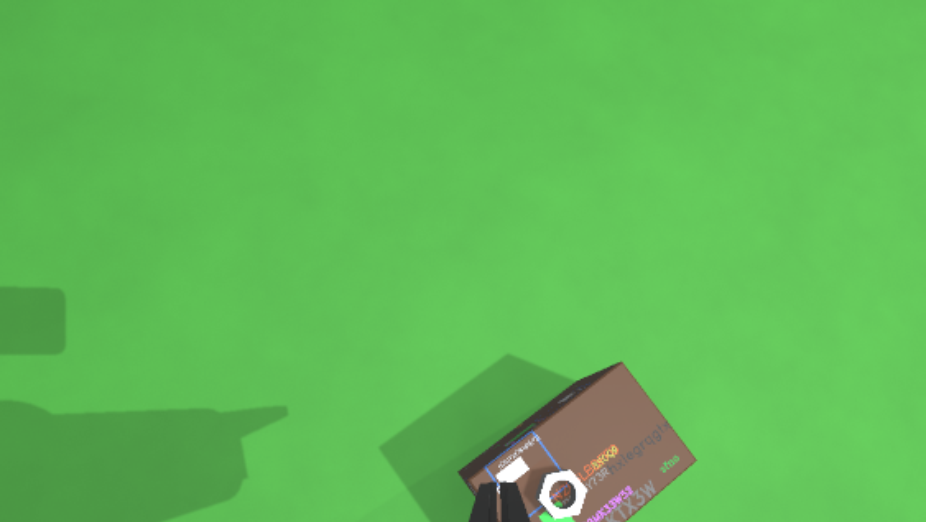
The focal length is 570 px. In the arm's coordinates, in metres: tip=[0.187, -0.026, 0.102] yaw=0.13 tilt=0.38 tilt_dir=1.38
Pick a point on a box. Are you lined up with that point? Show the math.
Box: at (599, 456)
Where the gripper would land: (460, 467)
Error right in the image ~ 0.050 m
Error up in the image ~ 0.006 m
Image right, in the arm's axes = (cos(yaw), sin(yaw)) = (cos(0.13), sin(0.13)) = (0.992, 0.130)
Image up, in the arm's axes = (-sin(yaw), cos(yaw)) = (-0.130, 0.992)
Move = error right * image right + error up * image up = 0.050 * (0.992, 0.130) + 0.006 * (-0.130, 0.992) = (0.049, 0.012) m
Goal = tip + move = (0.187, -0.026) + (0.049, 0.012) = (0.236, -0.014) m
Distance to move = sqrt(0.049**2 + 0.012**2) = 0.050 m
Lined up (within 0.02 m)? 0.050 >= 0.02, so no
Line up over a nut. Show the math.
Nut: at (574, 499)
Where the gripper would land: (460, 467)
Error right in the image ~ 0.037 m
Error up in the image ~ -0.010 m
Image right, in the arm's axes = (cos(yaw), sin(yaw)) = (cos(0.13), sin(0.13)) = (0.992, 0.130)
Image up, in the arm's axes = (-sin(yaw), cos(yaw)) = (-0.130, 0.992)
Move = error right * image right + error up * image up = 0.037 * (0.992, 0.130) + (-0.010) * (-0.130, 0.992) = (0.038, -0.005) m
Goal = tip + move = (0.187, -0.026) + (0.038, -0.005) = (0.225, -0.031) m
Distance to move = sqrt(0.038**2 + (-0.005)**2) = 0.038 m
Lined up already (within 0.02 m)? 0.038 >= 0.02, so no
